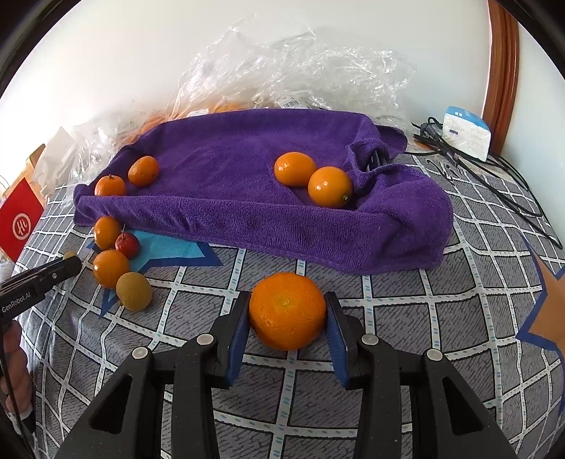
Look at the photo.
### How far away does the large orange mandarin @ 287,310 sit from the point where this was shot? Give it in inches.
That's 3.7in.

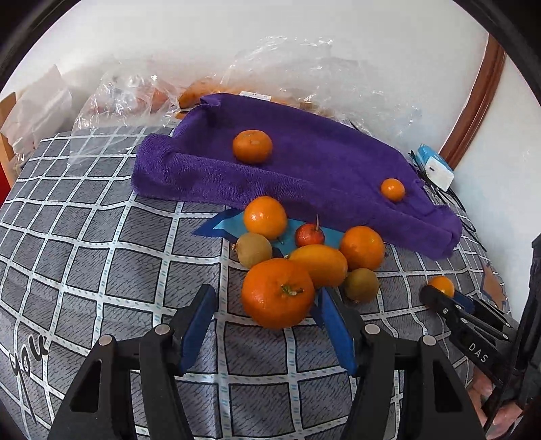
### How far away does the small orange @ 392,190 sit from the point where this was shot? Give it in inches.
That's 8.8in.

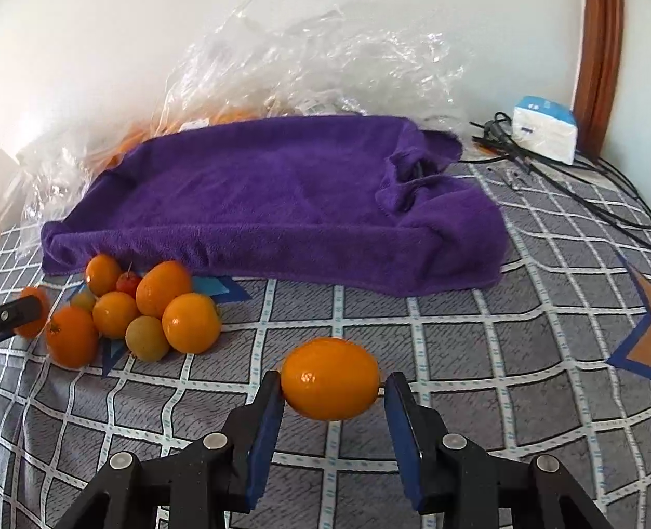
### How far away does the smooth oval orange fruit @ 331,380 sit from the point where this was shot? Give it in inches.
That's 3.9in.

